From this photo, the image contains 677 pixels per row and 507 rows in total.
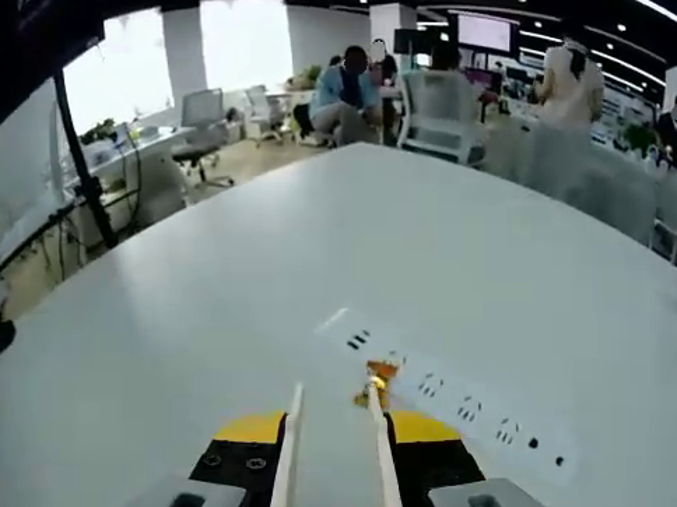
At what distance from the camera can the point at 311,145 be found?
12.042ft

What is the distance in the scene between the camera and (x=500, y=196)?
55.7cm

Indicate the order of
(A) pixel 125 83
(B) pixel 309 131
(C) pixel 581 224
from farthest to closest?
(A) pixel 125 83
(B) pixel 309 131
(C) pixel 581 224

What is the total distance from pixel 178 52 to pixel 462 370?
4.935 meters

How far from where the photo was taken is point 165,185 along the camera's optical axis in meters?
2.116

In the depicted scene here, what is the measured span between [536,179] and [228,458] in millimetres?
856

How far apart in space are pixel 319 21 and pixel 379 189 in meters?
5.704

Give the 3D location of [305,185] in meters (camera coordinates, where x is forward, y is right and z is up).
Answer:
(0.619, -0.070, 0.147)

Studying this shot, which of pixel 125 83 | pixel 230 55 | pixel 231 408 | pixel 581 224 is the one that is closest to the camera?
pixel 231 408

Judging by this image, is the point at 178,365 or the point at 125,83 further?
the point at 125,83

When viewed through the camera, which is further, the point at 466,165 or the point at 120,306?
the point at 466,165

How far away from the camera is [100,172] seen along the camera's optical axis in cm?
134.7

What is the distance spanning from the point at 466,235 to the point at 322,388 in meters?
0.325

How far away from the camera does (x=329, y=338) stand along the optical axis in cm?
28.8

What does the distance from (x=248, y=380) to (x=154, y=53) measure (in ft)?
15.606

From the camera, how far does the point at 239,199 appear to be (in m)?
0.586

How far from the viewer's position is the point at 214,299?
341 mm

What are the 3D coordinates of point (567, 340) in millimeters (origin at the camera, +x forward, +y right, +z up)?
(253, 262, -93)

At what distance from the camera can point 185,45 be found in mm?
3166

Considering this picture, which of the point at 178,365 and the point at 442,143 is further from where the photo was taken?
the point at 442,143

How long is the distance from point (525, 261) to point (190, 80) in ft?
15.678

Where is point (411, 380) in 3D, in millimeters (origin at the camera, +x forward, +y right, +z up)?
(241, 66, -113)

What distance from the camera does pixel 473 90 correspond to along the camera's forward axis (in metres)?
1.343
